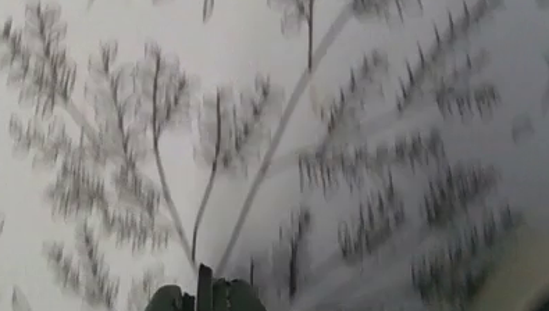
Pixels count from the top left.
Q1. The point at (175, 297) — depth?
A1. The point at (175, 297) appears at a camera distance of 8.7 centimeters.

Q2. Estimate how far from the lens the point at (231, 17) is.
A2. From where the picture was taken, the point at (231, 17) is about 10.3 centimeters away.

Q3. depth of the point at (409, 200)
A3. In camera coordinates, the point at (409, 200) has a depth of 11.5 centimeters.

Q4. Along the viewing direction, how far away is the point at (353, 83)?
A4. The point at (353, 83) sits 10.8 centimeters from the camera.

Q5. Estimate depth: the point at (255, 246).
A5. The point at (255, 246) is at a depth of 11.4 centimeters.

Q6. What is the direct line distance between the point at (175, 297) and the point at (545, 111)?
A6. The distance separating the point at (175, 297) and the point at (545, 111) is roughly 7.3 centimeters.

